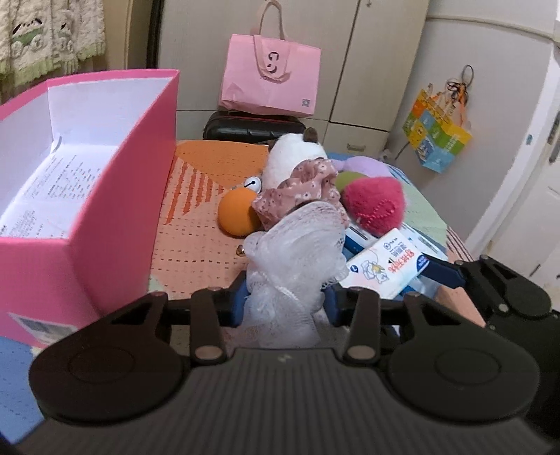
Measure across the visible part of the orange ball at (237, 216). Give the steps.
True size ≈ 4.1 cm
Edges: (235, 188), (240, 236)
Size in the image = √((240 - 235)² + (236 - 188)²) = 48 px
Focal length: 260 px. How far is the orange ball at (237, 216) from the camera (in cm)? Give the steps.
Depth = focal length · true size / size in the image = 260 · 4.1 / 48 = 22.2 cm
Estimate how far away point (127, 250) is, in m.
0.121
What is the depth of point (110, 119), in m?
0.273
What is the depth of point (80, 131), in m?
0.268
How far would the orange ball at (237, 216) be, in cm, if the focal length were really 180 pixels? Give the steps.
Depth = focal length · true size / size in the image = 180 · 4.1 / 48 = 15.4 cm
